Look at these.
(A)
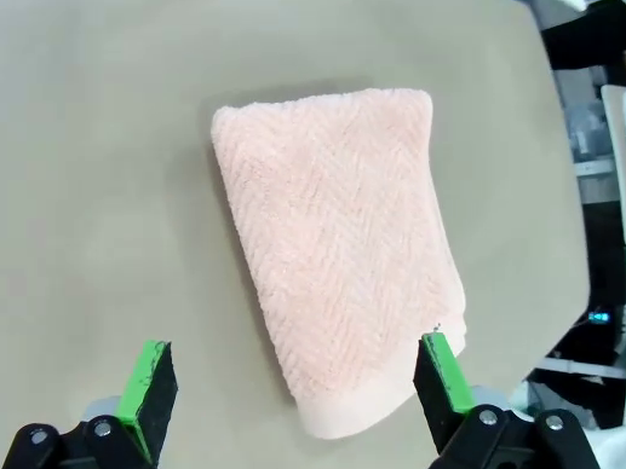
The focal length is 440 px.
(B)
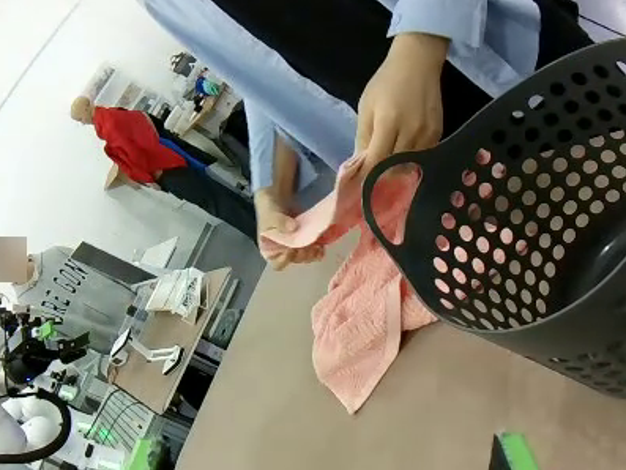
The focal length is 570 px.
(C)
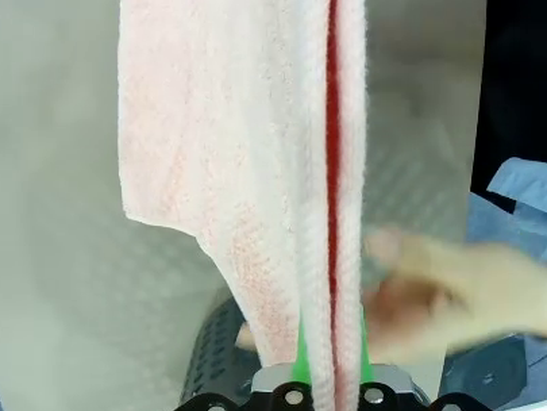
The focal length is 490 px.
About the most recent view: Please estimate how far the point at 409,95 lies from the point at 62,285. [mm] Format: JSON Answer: {"value_mm": 431}
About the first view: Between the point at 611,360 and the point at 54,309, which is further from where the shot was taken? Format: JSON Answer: {"value": "point at 611,360"}
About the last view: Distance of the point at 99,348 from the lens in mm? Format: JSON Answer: {"value_mm": 532}
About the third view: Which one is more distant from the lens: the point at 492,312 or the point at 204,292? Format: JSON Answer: {"value": "point at 204,292"}
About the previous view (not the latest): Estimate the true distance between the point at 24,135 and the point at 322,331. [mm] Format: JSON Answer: {"value_mm": 3881}
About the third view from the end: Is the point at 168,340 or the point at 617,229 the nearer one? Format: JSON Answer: {"value": "point at 168,340"}
